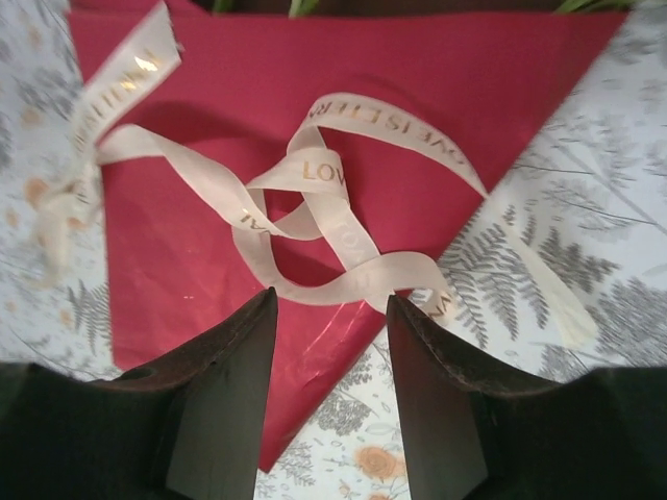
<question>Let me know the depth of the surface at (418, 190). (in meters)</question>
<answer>0.213 meters from the camera.</answer>
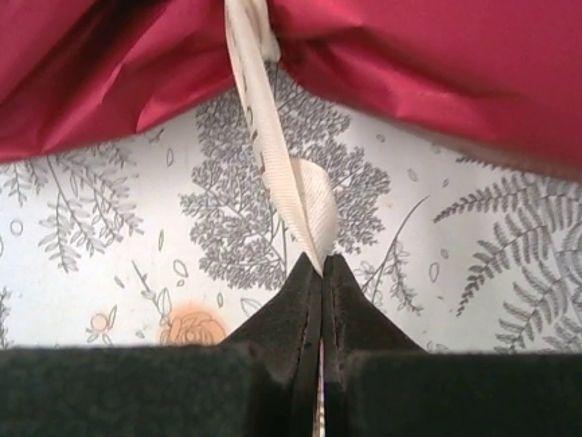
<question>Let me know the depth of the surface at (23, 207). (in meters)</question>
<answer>0.242 meters from the camera.</answer>
